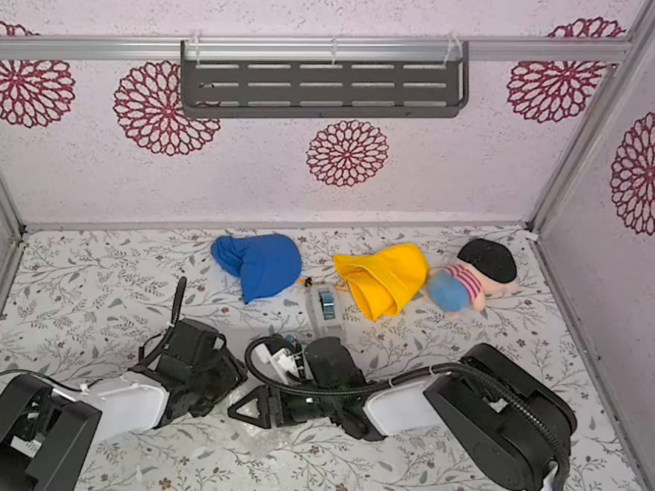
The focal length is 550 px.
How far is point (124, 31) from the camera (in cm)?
93.8
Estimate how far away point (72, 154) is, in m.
1.132
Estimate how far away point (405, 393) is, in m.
0.661
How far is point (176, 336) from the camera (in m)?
0.768
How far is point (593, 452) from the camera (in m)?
0.914
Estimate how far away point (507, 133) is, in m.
1.113
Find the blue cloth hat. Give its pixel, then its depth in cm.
(264, 265), 112.6 cm
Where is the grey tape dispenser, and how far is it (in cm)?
(327, 299), 104.5 cm
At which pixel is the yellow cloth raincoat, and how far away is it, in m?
(382, 280), 1.040 m
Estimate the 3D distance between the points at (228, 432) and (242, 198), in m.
0.535
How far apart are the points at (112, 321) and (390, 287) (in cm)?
54.0
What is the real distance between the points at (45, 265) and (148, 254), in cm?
21.7
